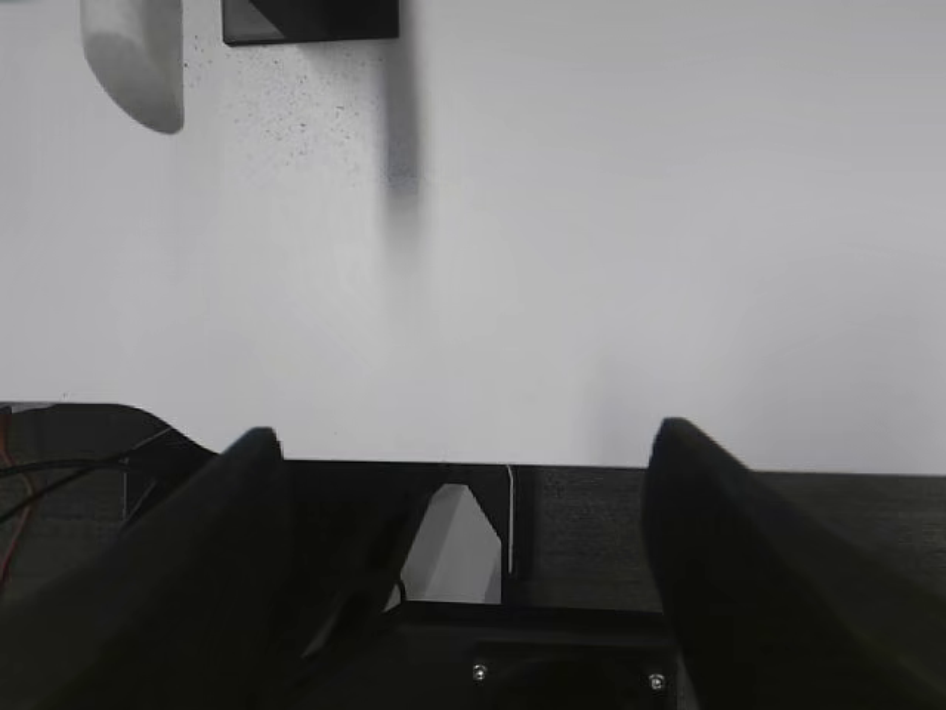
**Question:** Q: how far are the fingertips from the knife handle near (133,59)?
**Answer:** Something like 13.0 cm.

